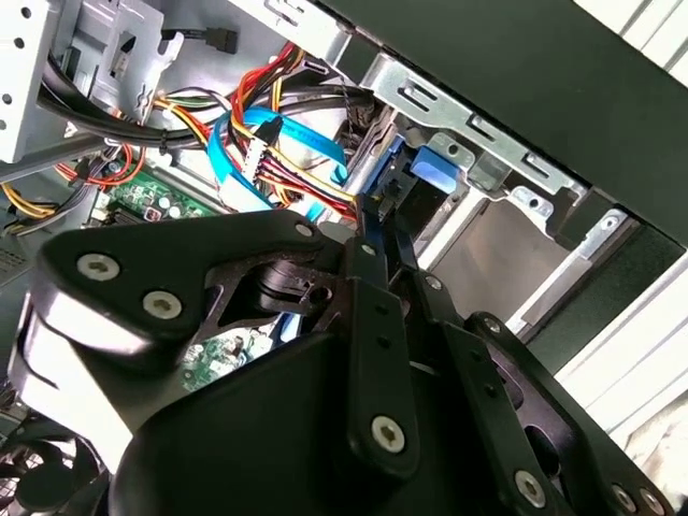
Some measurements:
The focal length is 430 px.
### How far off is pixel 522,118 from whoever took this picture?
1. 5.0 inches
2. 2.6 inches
1. 5.0 inches

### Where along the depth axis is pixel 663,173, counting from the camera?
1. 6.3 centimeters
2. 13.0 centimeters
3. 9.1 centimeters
2. 13.0 centimeters

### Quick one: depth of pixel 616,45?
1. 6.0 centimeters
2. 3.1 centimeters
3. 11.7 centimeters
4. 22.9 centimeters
3. 11.7 centimeters

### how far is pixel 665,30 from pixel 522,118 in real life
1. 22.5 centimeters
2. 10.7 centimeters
1. 22.5 centimeters

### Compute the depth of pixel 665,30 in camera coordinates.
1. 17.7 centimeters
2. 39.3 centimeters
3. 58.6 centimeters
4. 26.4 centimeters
4. 26.4 centimeters

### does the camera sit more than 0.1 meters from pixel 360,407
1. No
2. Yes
1. No

